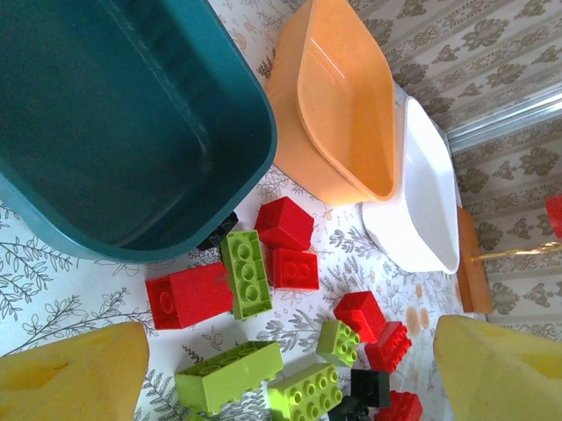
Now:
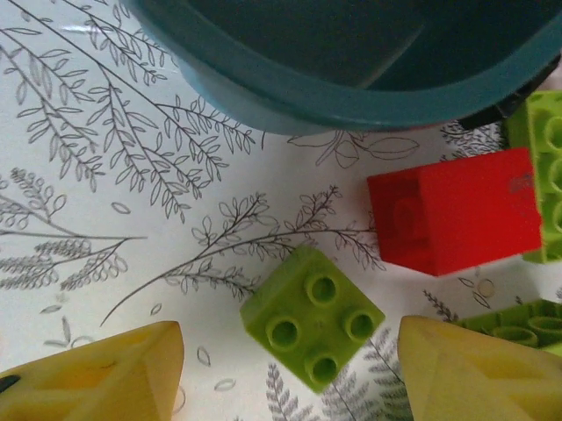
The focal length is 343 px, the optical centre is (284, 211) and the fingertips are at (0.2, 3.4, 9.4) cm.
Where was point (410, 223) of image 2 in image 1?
[168, 303]
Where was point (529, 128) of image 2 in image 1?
[229, 250]
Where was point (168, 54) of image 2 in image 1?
[11, 211]
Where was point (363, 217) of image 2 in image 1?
[143, 305]
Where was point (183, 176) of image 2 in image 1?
[18, 289]
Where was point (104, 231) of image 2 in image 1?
out of view
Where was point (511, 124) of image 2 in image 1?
[222, 248]
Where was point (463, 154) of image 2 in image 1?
[199, 264]
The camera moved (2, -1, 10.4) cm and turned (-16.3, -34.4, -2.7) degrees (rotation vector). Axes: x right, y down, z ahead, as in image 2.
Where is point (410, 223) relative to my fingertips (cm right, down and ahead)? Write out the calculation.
In image 1: (168, 303)
Lens distortion: small
Without the rotation = (168, 303) rotated by (16.3, 34.4, 2.7) degrees = (380, 199)
Shift in x = 380 - 410 = -30 px
Pixels from centre = 380 - 284 = 96 px
Depth = (focal length * move right - pixels from centre * move ahead) / shift = (343 * 2 - 96 * 10.4) / (-30) = (686 - 998.4) / (-30) = -312.4 / (-30) = 10.4 cm
Right of the camera = (x - centre x) * depth / focal length = (410 - 284) * 10.4 / 343 = 3.8 cm
Down from the camera = (y - centre y) * depth / focal length = (223 - 211) * 10.4 / 343 = 0.4 cm
Offset = (right, down, depth) - fingertips = (3.8, 0.4, 10.4) - (0.2, 3.4, 9.4) = (3.6, -3.0, 1.0) cm
Would closing now pinch that exact spot? no
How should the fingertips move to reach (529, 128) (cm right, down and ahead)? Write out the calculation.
In image 1: (229, 250)
Lens distortion: small
Without the rotation = (229, 250) rotated by (16.3, 34.4, 2.7) degrees = (449, 150)
Shift in x = 449 - 529 = -80 px
Pixels from centre = 449 - 284 = 165 px
Depth = (focal length * move right - pixels from centre * move ahead) / shift = (343 * 2 - 165 * 10.4) / (-80) = (686 - 1716) / (-80) = -1030 / (-80) = 12.9 cm
Right of the camera = (x - centre x) * depth / focal length = (529 - 284) * 12.9 / 343 = 9.2 cm
Down from the camera = (y - centre y) * depth / focal length = (128 - 211) * 12.9 / 343 = -3.1 cm
Offset = (right, down, depth) - fingertips = (9.2, -3.1, 12.9) - (0.2, 3.4, 9.4) = (9.0, -6.5, 3.5) cm
Would closing now pinch that exact spot? no
